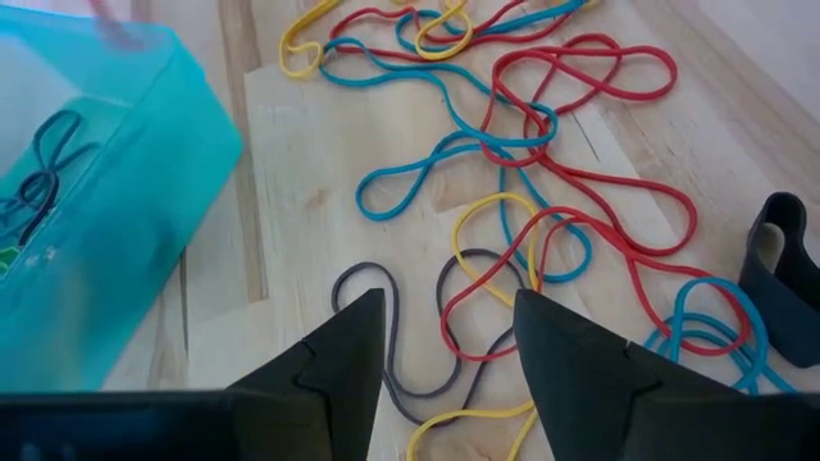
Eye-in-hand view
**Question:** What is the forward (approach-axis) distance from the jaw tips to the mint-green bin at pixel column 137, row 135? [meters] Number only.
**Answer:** 0.08

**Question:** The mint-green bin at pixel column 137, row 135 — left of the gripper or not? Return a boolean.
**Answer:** True

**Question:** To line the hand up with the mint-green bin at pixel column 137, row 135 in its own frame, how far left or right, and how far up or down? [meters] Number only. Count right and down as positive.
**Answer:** -0.13, -0.04

